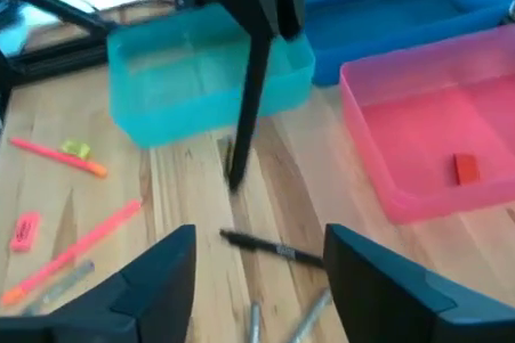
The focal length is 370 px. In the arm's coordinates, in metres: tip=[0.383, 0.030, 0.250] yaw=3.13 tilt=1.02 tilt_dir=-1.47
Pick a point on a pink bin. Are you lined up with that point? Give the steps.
Pink bin: at (497, 130)
Spot straight below the gripper: below the image
Gap right in the image ~ 0.251 m
Gap up in the image ~ 0.247 m
Image right, in the arm's axes = (cos(yaw), sin(yaw)) = (cos(3.13), sin(3.13)) = (-1.000, 0.012)
Image up, in the arm's axes = (-sin(yaw), cos(yaw)) = (-0.012, -1.000)
Move = gap right * image right + gap up * image up = 0.251 * (-1.000, 0.012) + 0.247 * (-0.012, -1.000) = (-0.254, -0.244) m
Goal = tip + move = (0.383, 0.030) + (-0.254, -0.244) = (0.129, -0.214) m
Distance to move = sqrt((-0.254)**2 + (-0.244)**2) = 0.352 m
Lined up (within 0.02 m)? 0.352 >= 0.02, so no
